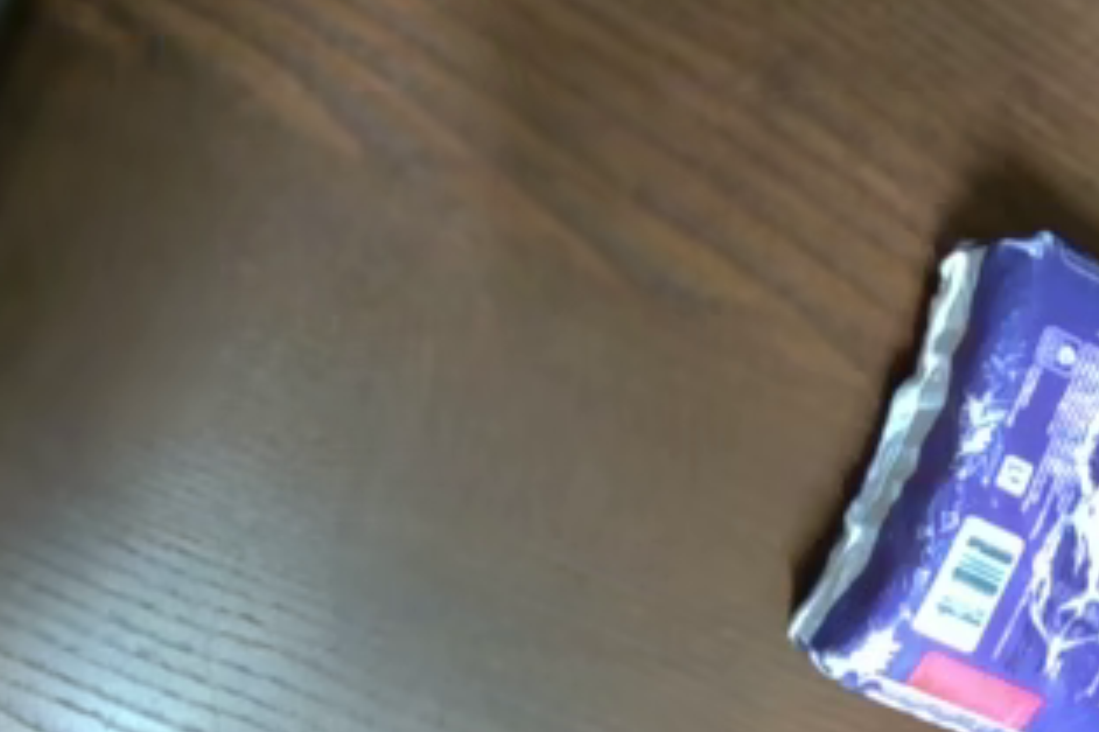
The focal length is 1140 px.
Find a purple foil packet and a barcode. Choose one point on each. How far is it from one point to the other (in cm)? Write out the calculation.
Purple foil packet: pixel (1055, 597), depth ≈ 30.2 cm
Barcode: pixel (967, 590), depth ≈ 29.6 cm
Gap across the image ≈ 2.5 cm
Depth gap = 30.2 − 29.6 = 0.6 cm
Total distance = √(gap across the image² + depth gap²) = √(2.5² + 0.6²) = 2.6 cm
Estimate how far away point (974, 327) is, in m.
0.30
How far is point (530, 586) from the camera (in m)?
0.33
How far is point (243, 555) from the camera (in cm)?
30.6
